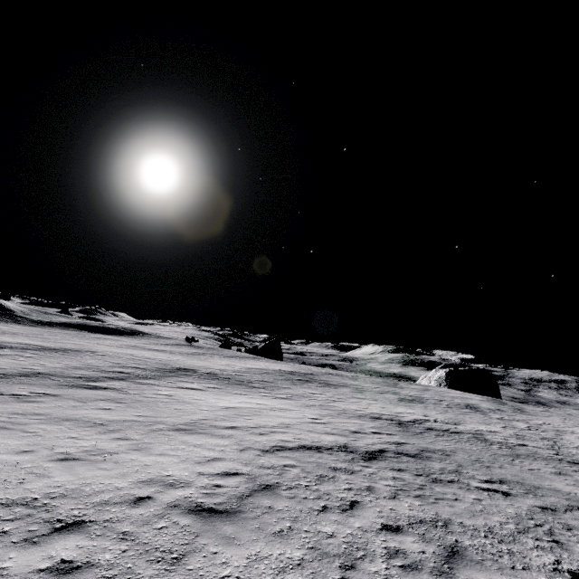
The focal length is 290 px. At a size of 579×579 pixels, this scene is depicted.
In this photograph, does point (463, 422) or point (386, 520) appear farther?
point (463, 422)

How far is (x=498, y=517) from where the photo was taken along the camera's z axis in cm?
740

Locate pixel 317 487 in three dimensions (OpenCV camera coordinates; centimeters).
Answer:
(75, 524, 767)

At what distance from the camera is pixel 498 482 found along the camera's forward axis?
1009 cm

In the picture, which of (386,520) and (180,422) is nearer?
(386,520)

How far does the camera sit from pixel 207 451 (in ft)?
29.9

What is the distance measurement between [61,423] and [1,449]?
2665mm

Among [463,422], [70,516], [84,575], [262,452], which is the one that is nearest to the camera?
[84,575]

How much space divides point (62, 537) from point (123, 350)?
134 feet

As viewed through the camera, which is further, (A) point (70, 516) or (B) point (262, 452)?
(B) point (262, 452)

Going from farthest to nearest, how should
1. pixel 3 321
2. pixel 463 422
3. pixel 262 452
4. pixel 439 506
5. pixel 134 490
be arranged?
pixel 3 321 → pixel 463 422 → pixel 262 452 → pixel 439 506 → pixel 134 490

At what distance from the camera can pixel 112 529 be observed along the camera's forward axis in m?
4.92

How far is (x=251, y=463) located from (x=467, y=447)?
12074 millimetres

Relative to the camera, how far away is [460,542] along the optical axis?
19.8 ft

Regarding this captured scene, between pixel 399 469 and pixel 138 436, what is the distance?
352 inches

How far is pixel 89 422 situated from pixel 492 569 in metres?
12.3

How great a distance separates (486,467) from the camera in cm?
1170

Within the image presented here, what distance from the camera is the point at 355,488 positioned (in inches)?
310

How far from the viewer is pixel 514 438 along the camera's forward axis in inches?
742

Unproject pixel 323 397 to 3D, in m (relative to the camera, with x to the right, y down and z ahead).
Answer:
(2.95, 9.41, 25.19)

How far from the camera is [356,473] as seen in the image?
9016 millimetres

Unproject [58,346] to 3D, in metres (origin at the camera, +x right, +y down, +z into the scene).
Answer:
(-26.87, 6.68, 33.66)

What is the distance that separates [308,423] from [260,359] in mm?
46964
